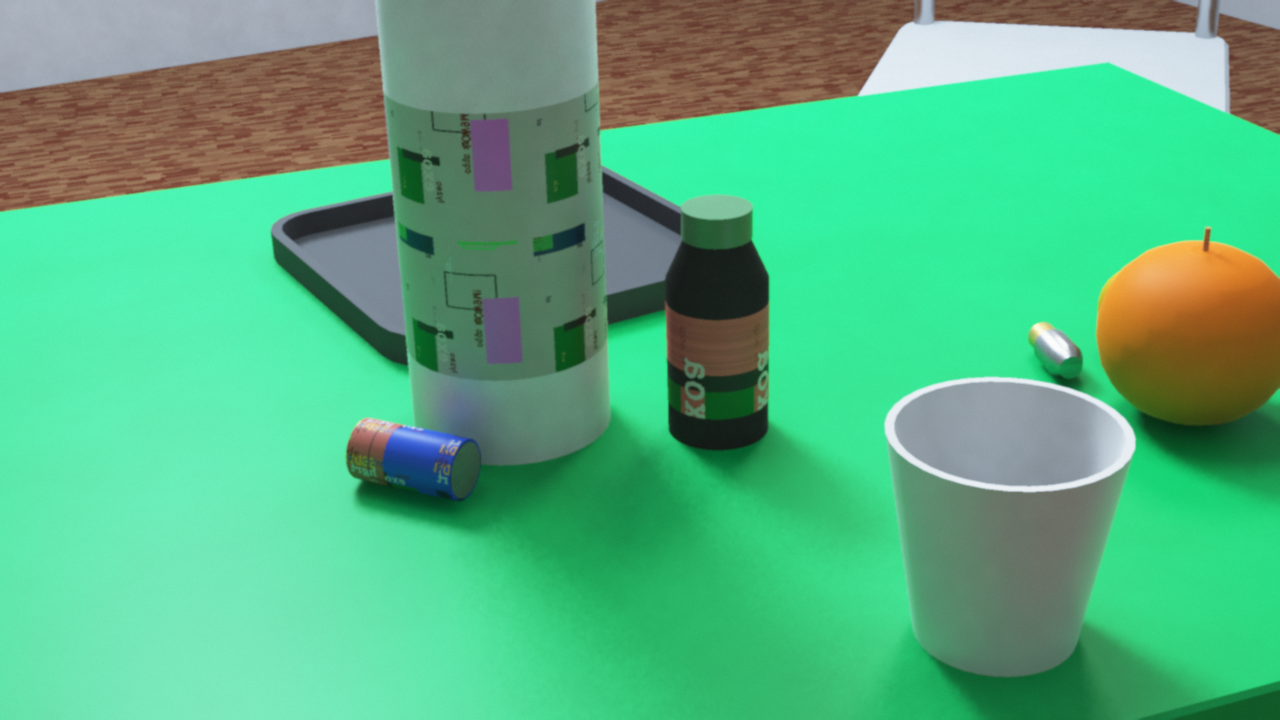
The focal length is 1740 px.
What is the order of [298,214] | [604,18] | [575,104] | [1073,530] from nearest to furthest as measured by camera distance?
[1073,530] → [575,104] → [298,214] → [604,18]

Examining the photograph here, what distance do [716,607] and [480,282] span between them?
0.549 feet

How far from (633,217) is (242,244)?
0.222m

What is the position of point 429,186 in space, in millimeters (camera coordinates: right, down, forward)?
(-84, -69, 693)

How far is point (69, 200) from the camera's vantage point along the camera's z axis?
10.632 feet

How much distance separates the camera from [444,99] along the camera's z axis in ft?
2.209

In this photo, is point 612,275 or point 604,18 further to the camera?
point 604,18

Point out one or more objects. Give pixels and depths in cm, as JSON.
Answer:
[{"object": "battery", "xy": [413, 459], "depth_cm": 70.4}, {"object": "plug", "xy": [1056, 351], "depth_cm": 79.3}]

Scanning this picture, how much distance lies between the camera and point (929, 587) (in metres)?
0.589

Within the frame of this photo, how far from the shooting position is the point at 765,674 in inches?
23.55

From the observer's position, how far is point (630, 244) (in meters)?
0.960

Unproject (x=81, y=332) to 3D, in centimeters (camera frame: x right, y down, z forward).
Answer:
(-28.2, -1.4, 87.7)

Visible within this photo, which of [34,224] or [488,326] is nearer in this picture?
[488,326]

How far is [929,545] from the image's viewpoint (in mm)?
578

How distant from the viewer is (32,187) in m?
3.313

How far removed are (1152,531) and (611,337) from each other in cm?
28.9

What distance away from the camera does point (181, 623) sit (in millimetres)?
636

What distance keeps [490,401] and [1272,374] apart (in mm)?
325
